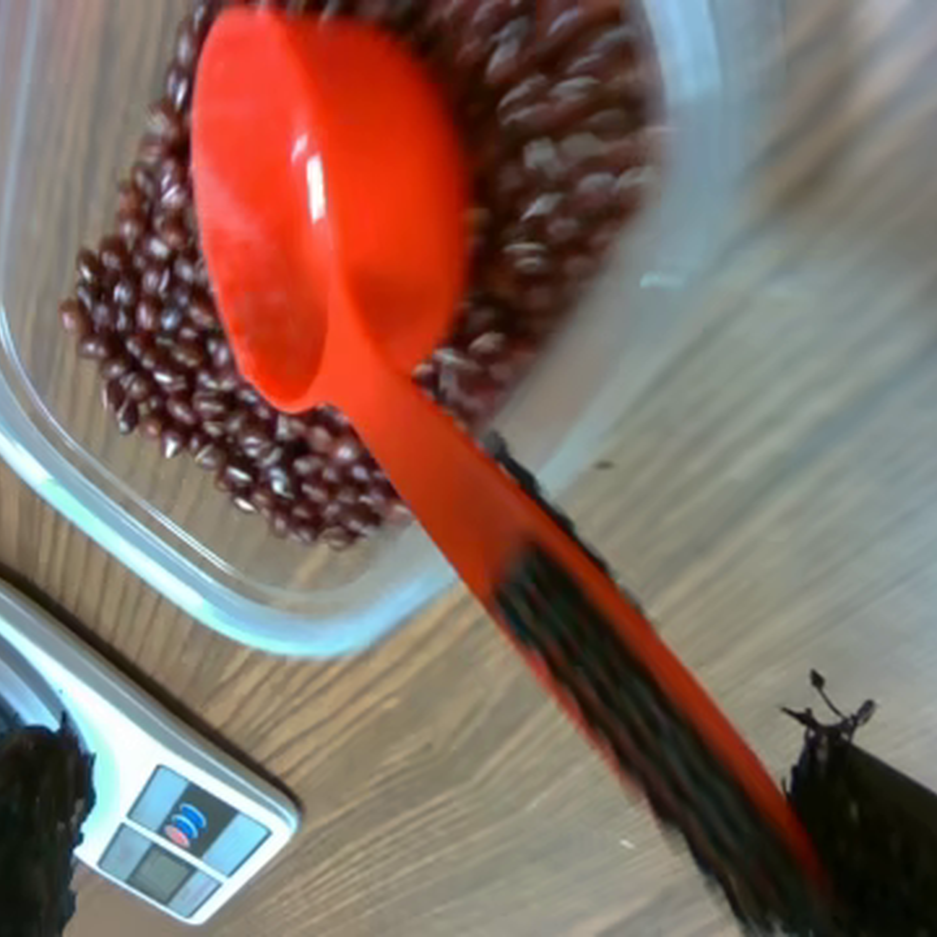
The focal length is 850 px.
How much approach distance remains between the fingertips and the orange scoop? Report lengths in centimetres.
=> 7.1
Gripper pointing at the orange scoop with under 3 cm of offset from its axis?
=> no
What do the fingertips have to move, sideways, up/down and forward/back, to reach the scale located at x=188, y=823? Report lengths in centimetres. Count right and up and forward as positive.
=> (-11.3, -22.3, 19.6)
